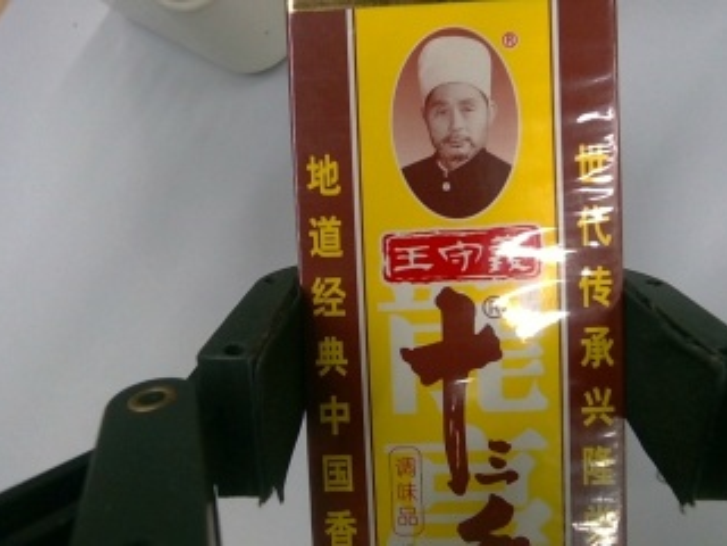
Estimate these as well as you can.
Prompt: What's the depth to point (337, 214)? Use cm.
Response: ~8.0cm.

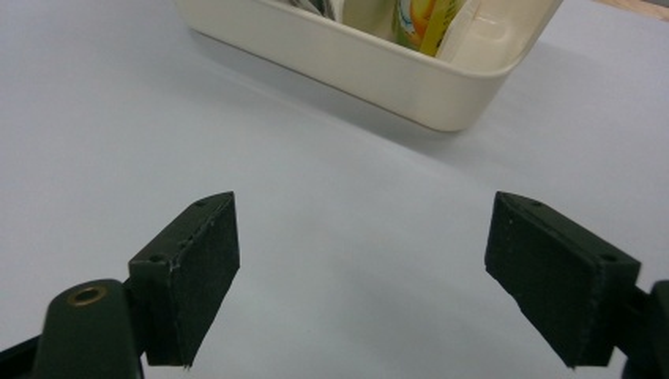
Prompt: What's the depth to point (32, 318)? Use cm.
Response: ~13.7cm.

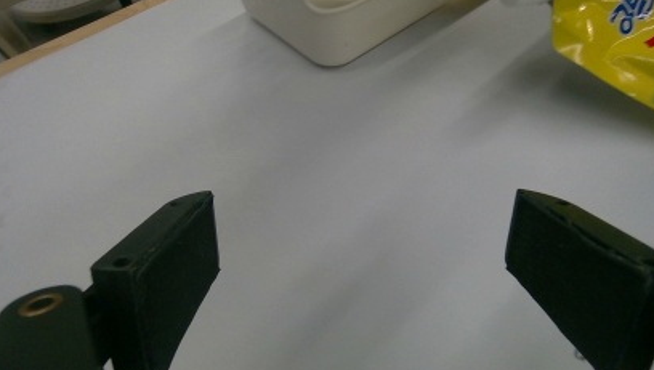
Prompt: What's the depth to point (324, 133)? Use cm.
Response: ~22.3cm.

